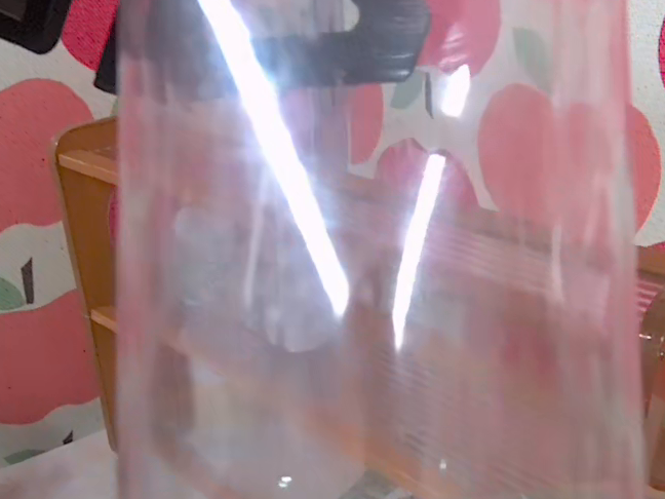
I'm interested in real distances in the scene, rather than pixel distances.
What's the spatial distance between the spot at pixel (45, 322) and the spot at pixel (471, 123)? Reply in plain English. That's roughly 0.746 meters.
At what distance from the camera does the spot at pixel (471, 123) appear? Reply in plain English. Approximately 0.070 meters.
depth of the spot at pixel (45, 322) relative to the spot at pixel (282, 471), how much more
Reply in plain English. 0.689 meters, approximately.
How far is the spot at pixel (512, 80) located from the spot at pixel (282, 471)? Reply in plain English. ~0.044 meters
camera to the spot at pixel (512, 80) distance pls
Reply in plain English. Somewhere near 0.072 meters.
